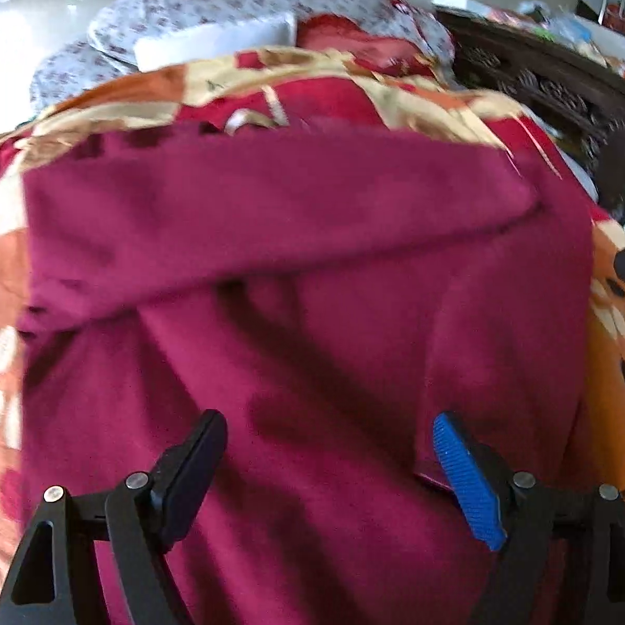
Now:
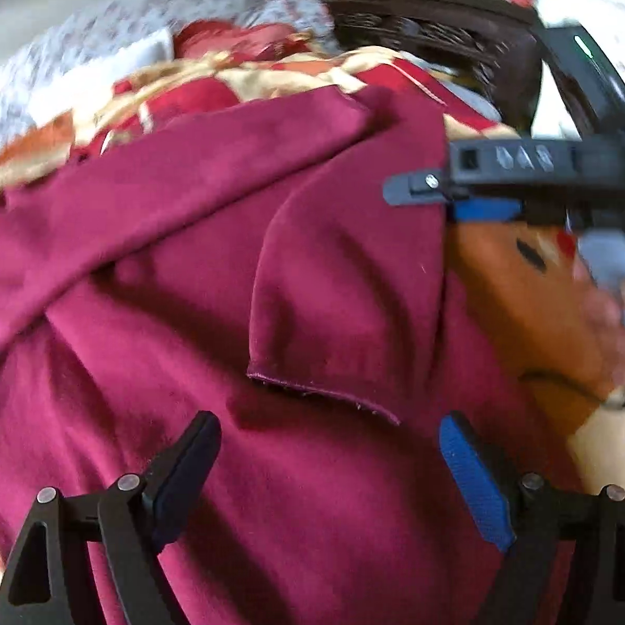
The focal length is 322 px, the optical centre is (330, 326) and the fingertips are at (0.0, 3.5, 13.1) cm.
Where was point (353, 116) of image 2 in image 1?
[522, 194]
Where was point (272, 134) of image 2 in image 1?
[442, 185]
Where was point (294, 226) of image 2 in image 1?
[474, 310]
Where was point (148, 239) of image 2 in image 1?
[293, 266]
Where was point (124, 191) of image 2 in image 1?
[270, 193]
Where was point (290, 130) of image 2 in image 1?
[460, 187]
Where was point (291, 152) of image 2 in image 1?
[463, 214]
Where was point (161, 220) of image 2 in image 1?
[312, 248]
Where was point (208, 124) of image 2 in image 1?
[368, 145]
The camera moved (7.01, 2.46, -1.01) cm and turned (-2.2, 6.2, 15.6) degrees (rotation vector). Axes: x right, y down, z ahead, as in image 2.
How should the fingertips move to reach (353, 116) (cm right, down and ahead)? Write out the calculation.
Match in image 1: (522, 194)
Lens distortion: too large to triangulate
Depth ≈ 21.1 cm
Right of the camera ≈ 1.8 cm
Down from the camera ≈ -16.3 cm
Offset = (right, down, depth) − fingertips = (1.8, -16.3, 21.1) − (0.0, 3.5, 13.1) = (1.8, -19.8, 8.0) cm
Is that point where the fingertips would close? no
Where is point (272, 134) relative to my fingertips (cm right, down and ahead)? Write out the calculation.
Match in image 1: (442, 185)
Lens distortion: too large to triangulate
Depth ≈ 21.4 cm
Right of the camera ≈ -4.5 cm
Down from the camera ≈ -14.9 cm
Offset = (right, down, depth) − fingertips = (-4.5, -14.9, 21.4) − (0.0, 3.5, 13.1) = (-4.5, -18.4, 8.3) cm
Is that point where the fingertips would close? no
